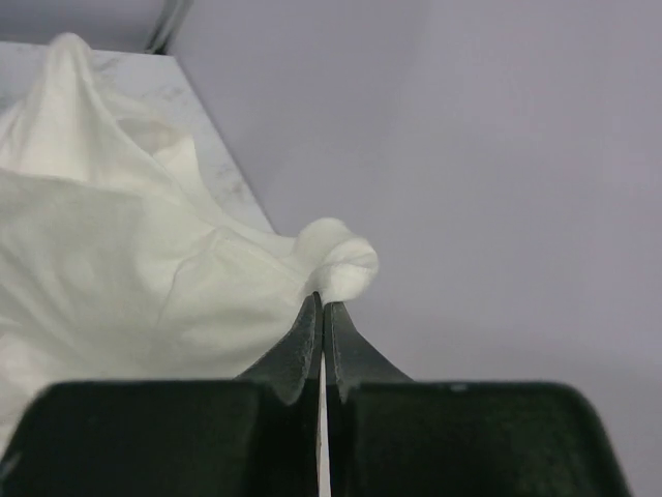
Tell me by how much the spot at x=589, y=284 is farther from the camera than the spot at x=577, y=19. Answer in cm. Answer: Approximately 6.8 centimeters
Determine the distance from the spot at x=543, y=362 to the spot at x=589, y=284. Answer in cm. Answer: Approximately 13.5 centimeters
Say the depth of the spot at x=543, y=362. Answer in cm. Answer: Approximately 57.4 centimeters
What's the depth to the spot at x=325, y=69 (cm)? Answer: Approximately 64.3 centimeters
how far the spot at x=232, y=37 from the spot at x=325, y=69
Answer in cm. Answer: Approximately 21.6 centimeters
